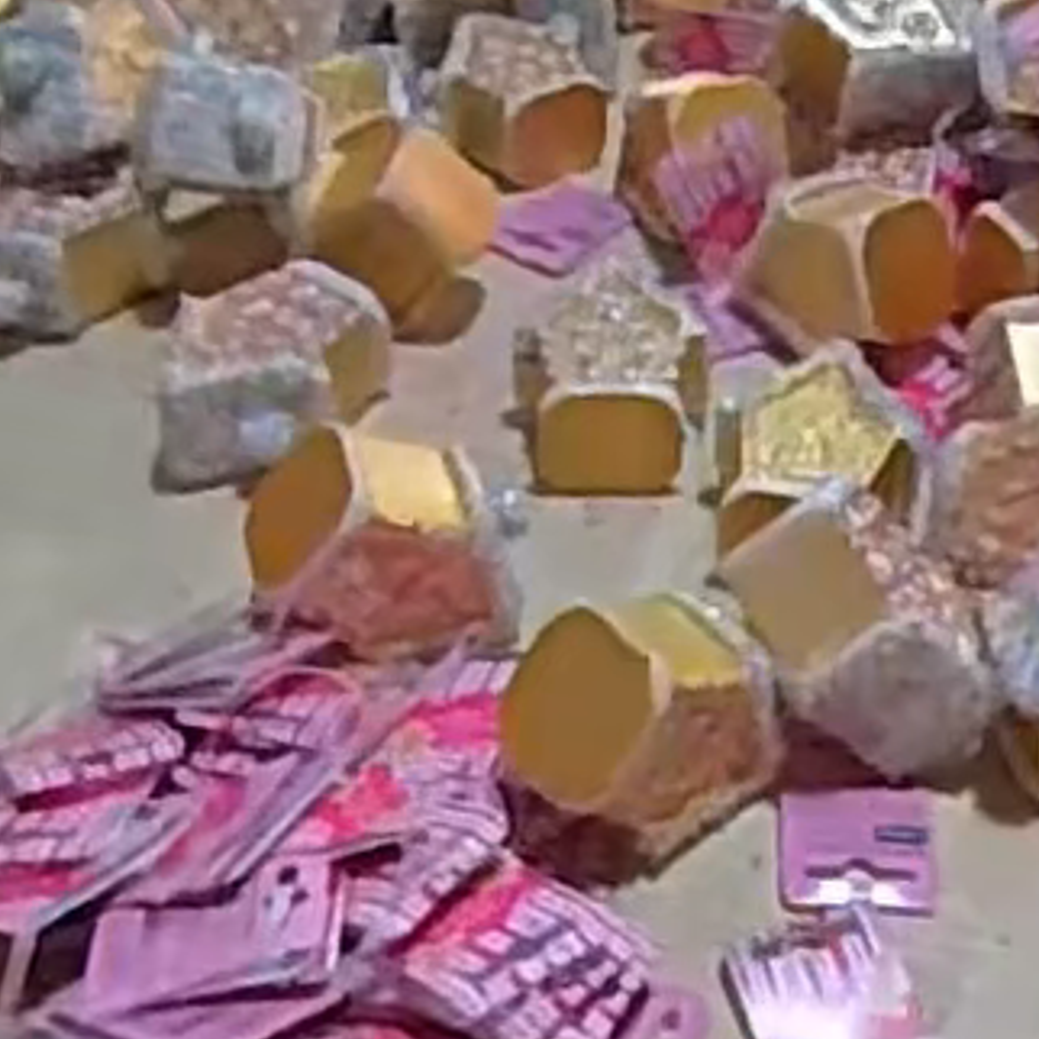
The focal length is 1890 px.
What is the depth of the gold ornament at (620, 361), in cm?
68.2
